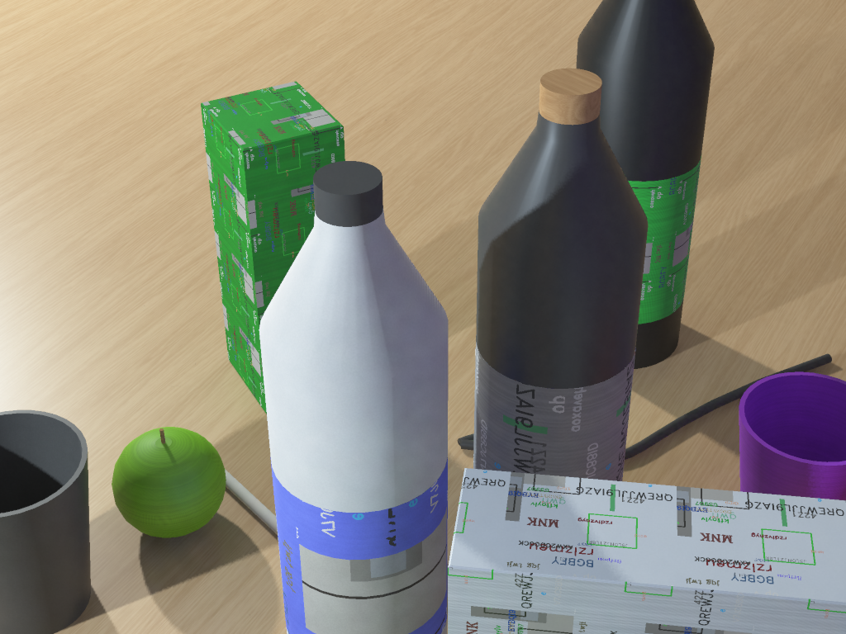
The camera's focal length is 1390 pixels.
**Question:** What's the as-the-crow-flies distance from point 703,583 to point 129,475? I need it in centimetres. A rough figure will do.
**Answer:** about 41 cm

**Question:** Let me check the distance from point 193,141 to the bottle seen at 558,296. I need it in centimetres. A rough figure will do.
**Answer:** about 67 cm

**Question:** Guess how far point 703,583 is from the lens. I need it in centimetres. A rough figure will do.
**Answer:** about 53 cm

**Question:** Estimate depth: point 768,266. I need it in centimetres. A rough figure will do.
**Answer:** about 111 cm

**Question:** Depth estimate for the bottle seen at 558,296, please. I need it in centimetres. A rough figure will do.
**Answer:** about 70 cm

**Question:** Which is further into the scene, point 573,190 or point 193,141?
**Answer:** point 193,141

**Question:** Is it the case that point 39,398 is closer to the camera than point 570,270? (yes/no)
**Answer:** no

